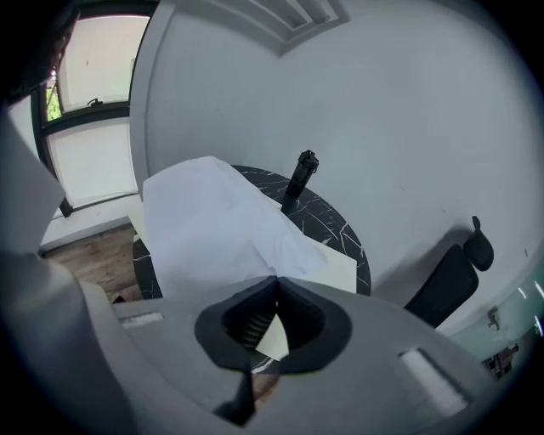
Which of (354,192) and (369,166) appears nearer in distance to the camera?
(369,166)

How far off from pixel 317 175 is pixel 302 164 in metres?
0.377

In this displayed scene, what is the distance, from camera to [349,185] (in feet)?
2.324

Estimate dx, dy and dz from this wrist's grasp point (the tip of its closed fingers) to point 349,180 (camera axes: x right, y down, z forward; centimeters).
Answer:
(46.7, -26.2, 59.6)

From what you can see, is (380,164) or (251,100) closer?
(380,164)

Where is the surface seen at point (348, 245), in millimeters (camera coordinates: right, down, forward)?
(295, 125, 464)

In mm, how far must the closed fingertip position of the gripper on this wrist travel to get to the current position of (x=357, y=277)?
410

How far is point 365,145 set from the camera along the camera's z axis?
586 mm

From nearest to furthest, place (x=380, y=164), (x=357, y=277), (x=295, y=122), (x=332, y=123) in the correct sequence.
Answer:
(x=357, y=277) < (x=380, y=164) < (x=332, y=123) < (x=295, y=122)

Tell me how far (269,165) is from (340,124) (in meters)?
0.650

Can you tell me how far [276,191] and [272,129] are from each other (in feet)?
2.351

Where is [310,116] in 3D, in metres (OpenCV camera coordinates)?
(0.254, -0.681, 0.748)

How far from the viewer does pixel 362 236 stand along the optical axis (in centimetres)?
71.7

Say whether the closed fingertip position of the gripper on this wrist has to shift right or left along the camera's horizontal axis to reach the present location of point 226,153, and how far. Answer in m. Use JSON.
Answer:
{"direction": "left", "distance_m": 0.460}

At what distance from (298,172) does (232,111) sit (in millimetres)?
915

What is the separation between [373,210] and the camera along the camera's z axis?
0.644m

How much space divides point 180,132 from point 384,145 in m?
1.380

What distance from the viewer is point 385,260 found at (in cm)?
63.2

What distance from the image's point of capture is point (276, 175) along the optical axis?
0.755 metres

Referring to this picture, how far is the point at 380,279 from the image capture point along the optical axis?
0.666 meters

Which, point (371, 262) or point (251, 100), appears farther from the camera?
point (251, 100)

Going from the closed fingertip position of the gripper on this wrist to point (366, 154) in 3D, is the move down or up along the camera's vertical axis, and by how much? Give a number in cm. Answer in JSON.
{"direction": "up", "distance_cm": 39.7}

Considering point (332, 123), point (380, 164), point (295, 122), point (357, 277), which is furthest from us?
point (295, 122)

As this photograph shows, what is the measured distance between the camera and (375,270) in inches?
27.06

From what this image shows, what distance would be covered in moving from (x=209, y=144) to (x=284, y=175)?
0.723 metres

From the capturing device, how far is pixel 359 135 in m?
0.589

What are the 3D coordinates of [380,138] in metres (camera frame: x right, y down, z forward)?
(0.581, -0.420, 0.520)
